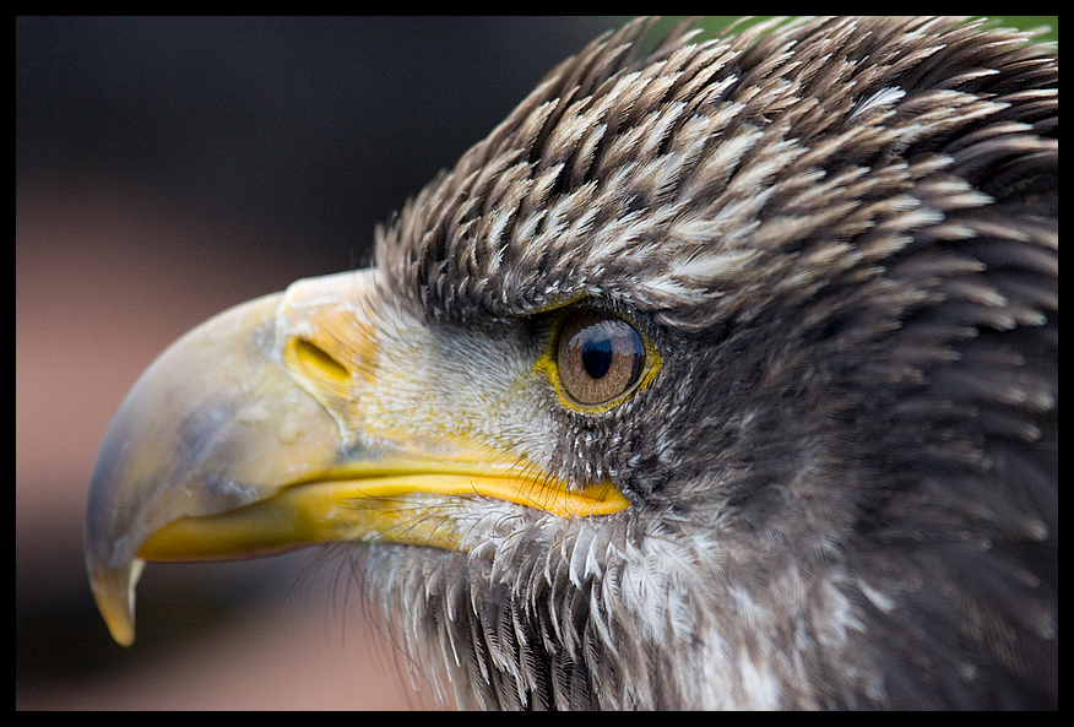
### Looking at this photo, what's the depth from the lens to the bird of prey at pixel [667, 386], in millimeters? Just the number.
195

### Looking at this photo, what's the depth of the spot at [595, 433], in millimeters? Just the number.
204

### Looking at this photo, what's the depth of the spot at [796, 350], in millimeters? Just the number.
185

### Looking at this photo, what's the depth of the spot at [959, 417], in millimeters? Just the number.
178

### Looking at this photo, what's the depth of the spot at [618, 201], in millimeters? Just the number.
200

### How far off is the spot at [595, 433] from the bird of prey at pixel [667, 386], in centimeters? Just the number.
1.6

